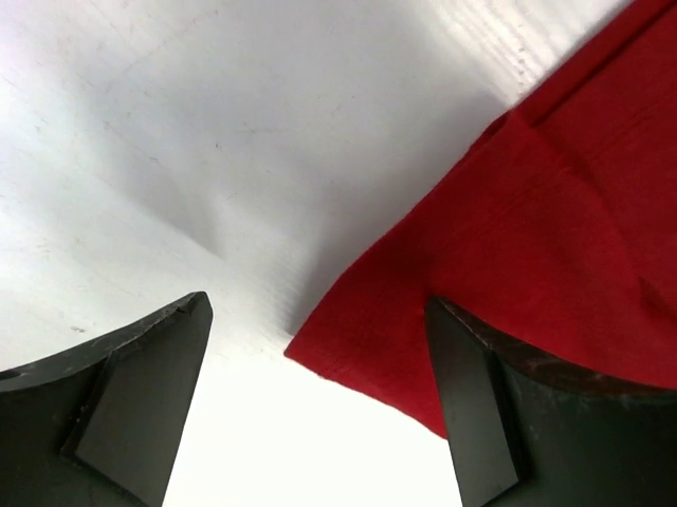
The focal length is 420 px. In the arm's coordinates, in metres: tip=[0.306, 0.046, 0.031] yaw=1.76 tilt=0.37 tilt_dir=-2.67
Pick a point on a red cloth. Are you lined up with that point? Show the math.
Red cloth: at (546, 232)
Going straight down, the gripper lands at: (322, 277)
Offset right in the picture ≈ 0.076 m
Offset up in the picture ≈ 0.028 m
Picture right, in the arm's axes = (cos(yaw), sin(yaw)) = (cos(1.76), sin(1.76)) = (-0.188, 0.982)
Picture up, in the arm's axes = (-sin(yaw), cos(yaw)) = (-0.982, -0.188)
Move = offset right * picture right + offset up * picture up = 0.076 * (-0.188, 0.982) + 0.028 * (-0.982, -0.188) = (-0.042, 0.069) m
New position = tip + move = (0.306, 0.046) + (-0.042, 0.069) = (0.264, 0.115) m
Distance to move = sqrt((-0.042)^2 + 0.069^2) = 0.081 m
Lined up (within 0.02 m)? 0.081 >= 0.02, so no
